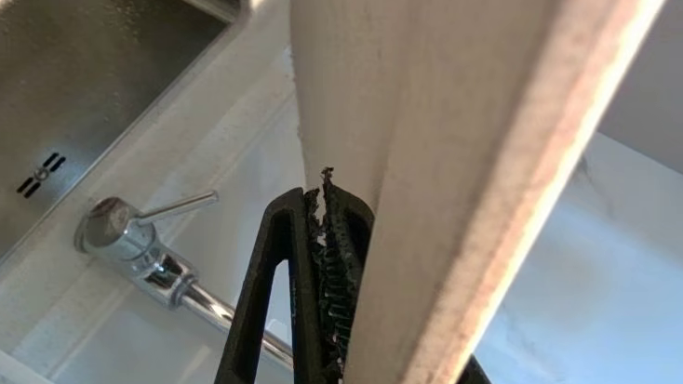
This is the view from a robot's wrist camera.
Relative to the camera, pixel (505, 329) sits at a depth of 23.6 inches.
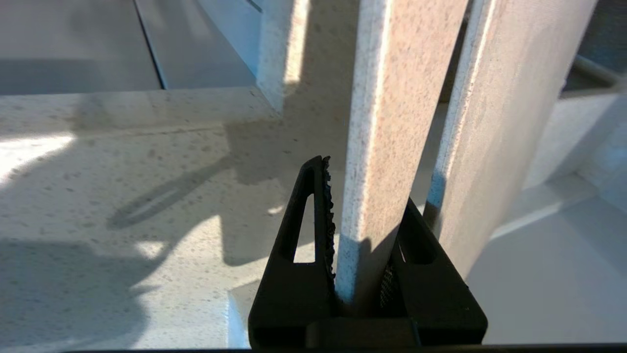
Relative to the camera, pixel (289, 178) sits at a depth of 8.9 inches.
